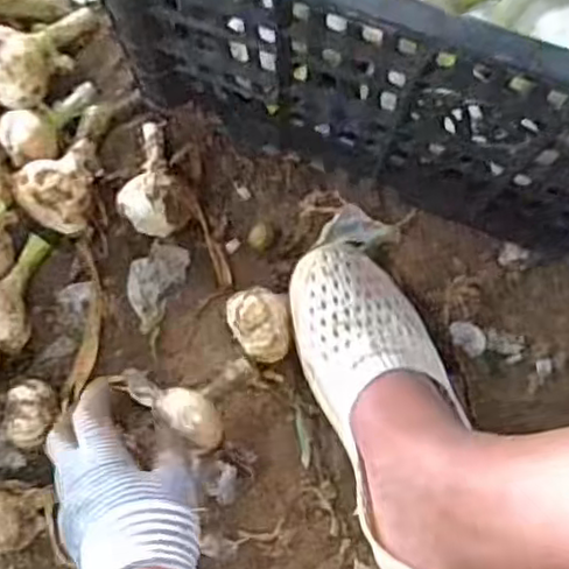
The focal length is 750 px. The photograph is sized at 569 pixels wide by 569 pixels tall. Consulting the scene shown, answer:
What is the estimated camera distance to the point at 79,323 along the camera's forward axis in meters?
0.535

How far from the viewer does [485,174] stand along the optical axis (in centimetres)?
47.4

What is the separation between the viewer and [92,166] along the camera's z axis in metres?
0.529

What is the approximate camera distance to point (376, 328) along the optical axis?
47.7 centimetres

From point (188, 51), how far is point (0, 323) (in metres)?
0.217

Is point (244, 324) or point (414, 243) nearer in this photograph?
point (244, 324)

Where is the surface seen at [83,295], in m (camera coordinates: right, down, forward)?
(-0.148, 0.009, 0.538)

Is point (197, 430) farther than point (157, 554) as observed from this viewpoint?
Yes

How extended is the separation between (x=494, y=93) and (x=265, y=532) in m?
0.313

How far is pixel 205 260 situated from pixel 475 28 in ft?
0.908

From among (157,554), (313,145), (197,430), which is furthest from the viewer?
(313,145)

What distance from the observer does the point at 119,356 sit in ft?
1.767

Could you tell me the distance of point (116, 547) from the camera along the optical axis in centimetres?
39.0

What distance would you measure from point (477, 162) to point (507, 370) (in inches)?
5.92

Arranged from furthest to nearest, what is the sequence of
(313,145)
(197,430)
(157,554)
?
(313,145) > (197,430) > (157,554)

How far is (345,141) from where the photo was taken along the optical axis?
509mm

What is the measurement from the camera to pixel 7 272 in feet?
1.702

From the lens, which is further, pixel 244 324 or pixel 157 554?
pixel 244 324

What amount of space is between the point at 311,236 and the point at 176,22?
0.191 metres

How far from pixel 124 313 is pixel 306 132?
0.600 feet

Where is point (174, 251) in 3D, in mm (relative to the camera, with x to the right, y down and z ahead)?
(-82, -23, 547)

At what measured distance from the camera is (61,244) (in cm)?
54.7

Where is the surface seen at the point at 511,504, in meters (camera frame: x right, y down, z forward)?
(0.115, 0.113, 0.385)
